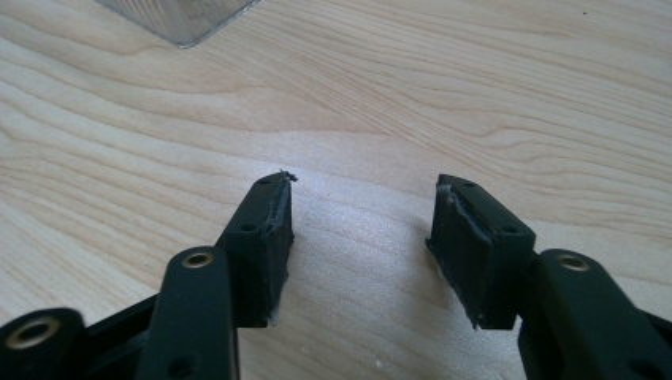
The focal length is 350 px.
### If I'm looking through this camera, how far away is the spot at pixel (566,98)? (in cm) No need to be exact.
14 cm

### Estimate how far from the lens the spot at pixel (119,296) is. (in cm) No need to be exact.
10 cm

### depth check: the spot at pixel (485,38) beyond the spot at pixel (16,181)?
yep

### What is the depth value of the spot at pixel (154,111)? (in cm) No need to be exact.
14 cm

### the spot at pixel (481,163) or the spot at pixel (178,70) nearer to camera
the spot at pixel (481,163)

